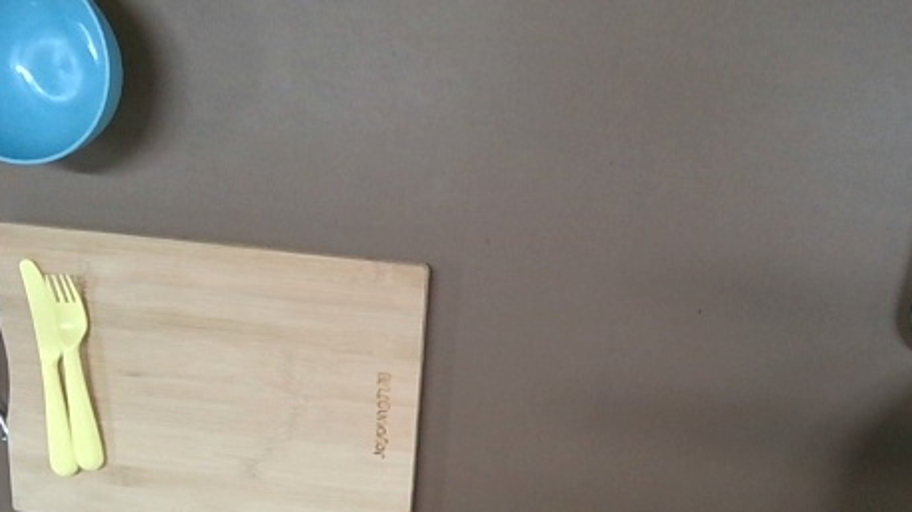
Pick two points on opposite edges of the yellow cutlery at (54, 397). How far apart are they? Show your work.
Real span ≈ 16.8 cm
Edge pixels: (34, 264), (66, 475)
Span in the image = sqrt((66 - 34)^2 + (475 - 264)^2) = 213 px
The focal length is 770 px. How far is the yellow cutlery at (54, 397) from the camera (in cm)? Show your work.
Depth = focal length * real span / span in the image = 770 * 16.8 / 213 = 60.7 cm
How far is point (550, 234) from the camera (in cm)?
57.1
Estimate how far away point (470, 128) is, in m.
0.55
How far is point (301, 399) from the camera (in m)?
0.60
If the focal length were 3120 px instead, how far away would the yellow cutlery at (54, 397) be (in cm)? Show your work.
Depth = focal length * real span / span in the image = 3120 * 16.8 / 213 = 246.1 cm
